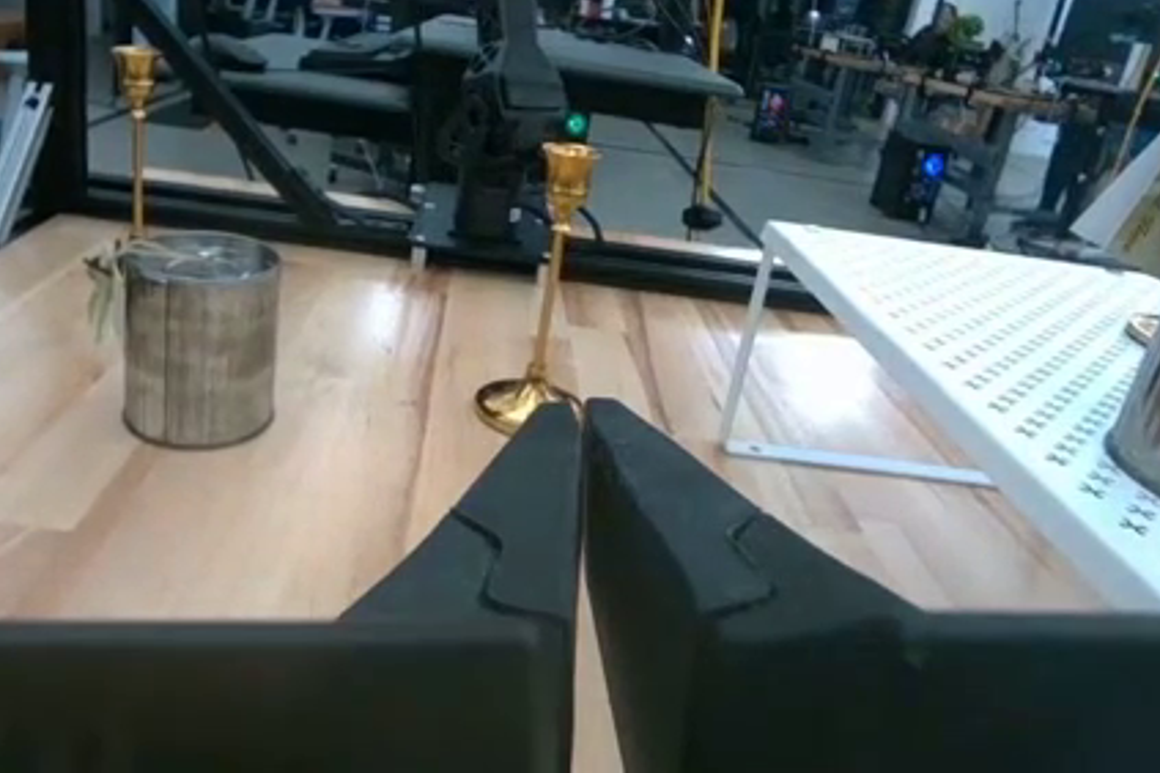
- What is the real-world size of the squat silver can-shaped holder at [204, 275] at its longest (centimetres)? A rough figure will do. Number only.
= 11
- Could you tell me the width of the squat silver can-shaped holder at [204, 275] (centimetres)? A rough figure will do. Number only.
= 7
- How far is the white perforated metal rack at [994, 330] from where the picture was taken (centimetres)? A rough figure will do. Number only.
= 36
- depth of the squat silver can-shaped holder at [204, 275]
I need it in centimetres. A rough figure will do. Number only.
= 43
